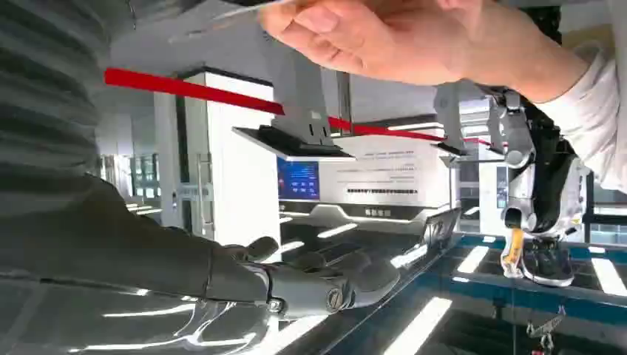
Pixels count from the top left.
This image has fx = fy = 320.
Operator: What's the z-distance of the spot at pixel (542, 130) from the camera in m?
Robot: 1.50
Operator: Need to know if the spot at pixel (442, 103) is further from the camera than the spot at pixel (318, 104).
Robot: yes
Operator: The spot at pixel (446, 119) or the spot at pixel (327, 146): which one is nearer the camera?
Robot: spot at pixel (327, 146)
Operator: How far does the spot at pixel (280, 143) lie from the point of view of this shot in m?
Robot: 1.21
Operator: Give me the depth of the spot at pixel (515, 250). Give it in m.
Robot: 1.61
